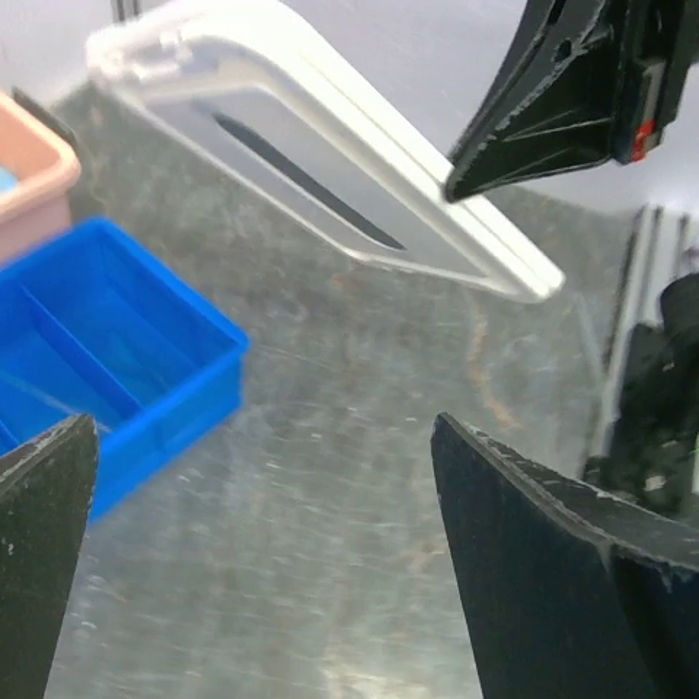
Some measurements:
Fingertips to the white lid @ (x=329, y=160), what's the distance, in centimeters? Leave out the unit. 21.4
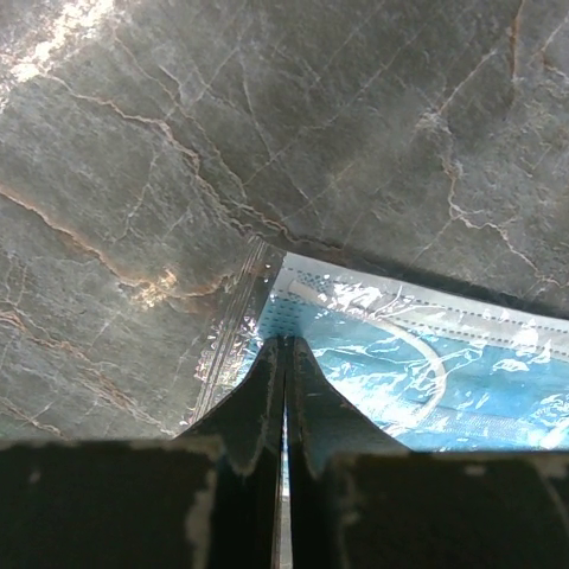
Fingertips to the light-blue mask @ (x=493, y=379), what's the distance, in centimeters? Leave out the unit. 6.8
